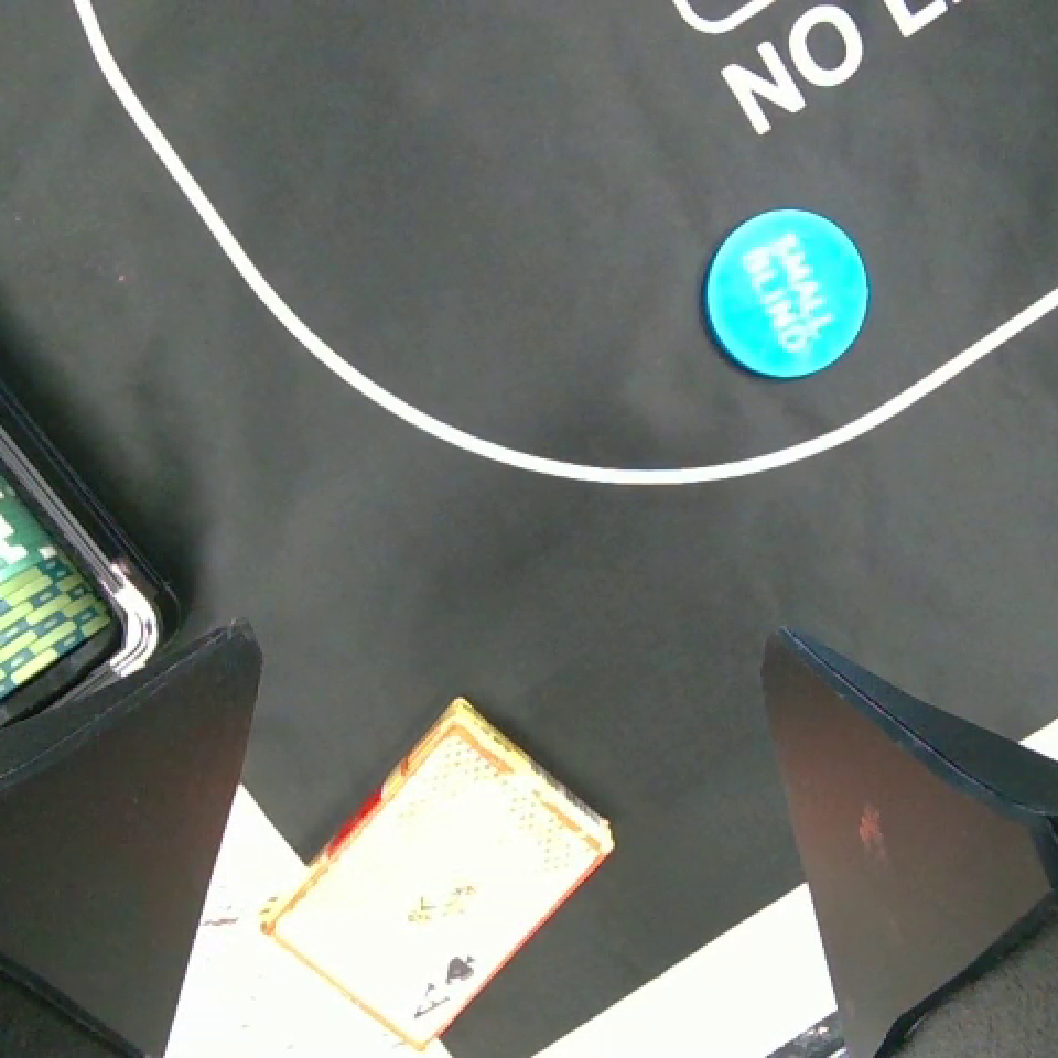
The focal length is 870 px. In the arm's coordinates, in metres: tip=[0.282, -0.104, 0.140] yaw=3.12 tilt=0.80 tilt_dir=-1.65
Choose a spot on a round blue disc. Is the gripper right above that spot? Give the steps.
Round blue disc: pixel (785, 289)
Where the gripper would land: (501, 569)
Gap right in the picture ~ 0.087 m
Gap up in the picture ~ 0.087 m
Picture right, in the arm's axes = (cos(yaw), sin(yaw)) = (cos(3.12), sin(3.12)) = (-1.000, 0.022)
Picture up, in the arm's axes = (-sin(yaw), cos(yaw)) = (-0.022, -1.000)
Move = gap right * picture right + gap up * picture up = 0.087 * (-1.000, 0.022) + 0.087 * (-0.022, -1.000) = (-0.089, -0.085) m
Target = tip + move = (0.282, -0.104) + (-0.089, -0.085) = (0.193, -0.189) m
Length of the move = sqrt((-0.089)**2 + (-0.085)**2) = 0.123 m
Lined up (within 0.02 m)? 0.123 >= 0.02, so no
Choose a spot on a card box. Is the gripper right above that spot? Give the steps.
Card box: pixel (439, 873)
Where the gripper would land: (501, 569)
Gap right in the picture ~ -0.019 m
Gap up in the picture ~ -0.090 m
Picture right, in the arm's axes = (cos(yaw), sin(yaw)) = (cos(3.12), sin(3.12)) = (-1.000, 0.022)
Picture up, in the arm's axes = (-sin(yaw), cos(yaw)) = (-0.022, -1.000)
Move = gap right * picture right + gap up * picture up = -0.019 * (-1.000, 0.022) + (-0.090) * (-0.022, -1.000) = (0.021, 0.090) m
Target = tip + move = (0.282, -0.104) + (0.021, 0.090) = (0.303, -0.014) m
Length of the move = sqrt(0.021**2 + 0.090**2) = 0.092 m
Lined up (within 0.02 m)? 0.092 >= 0.02, so no
